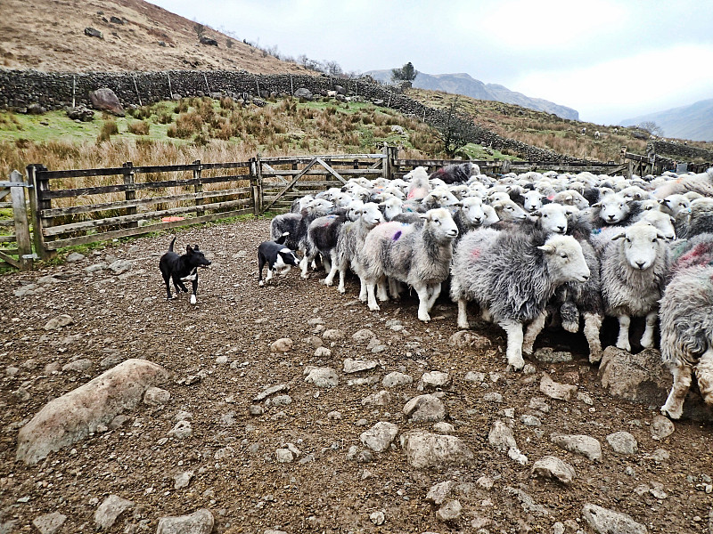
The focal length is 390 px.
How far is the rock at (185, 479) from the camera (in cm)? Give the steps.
Endpoints: (174, 483), (194, 476)
Real size ≈ 14.8 cm
Apparent size = √((194 − 174)² + (483 − 476)²) = 21 px
Distance from the camera = focal length × real size / apparent size = 390 × 14.8 / 21 = 274.9 cm
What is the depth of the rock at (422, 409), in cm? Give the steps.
Endpoints: (402, 410), (445, 409)
Real size ≈ 36.5 cm
Apparent size = √((445 − 402)² + (410 − 409)²) = 43 px
Distance from the camera = focal length × real size / apparent size = 390 × 36.5 / 43 = 331.0 cm
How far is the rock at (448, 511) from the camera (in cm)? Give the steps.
Endpoints: (435, 512), (461, 512)
Real size ≈ 15.4 cm
Apparent size = 461 − 435 = 26 px
Distance from the camera = focal length × real size / apparent size = 390 × 15.4 / 26 = 231.0 cm
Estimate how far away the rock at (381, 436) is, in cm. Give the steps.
Endpoints: (391, 423), (374, 451)
Real size ≈ 25.8 cm
Apparent size = √((391 − 374)² + (451 − 423)²) = 33 px
Distance from the camera = focal length × real size / apparent size = 390 × 25.8 / 33 = 304.9 cm
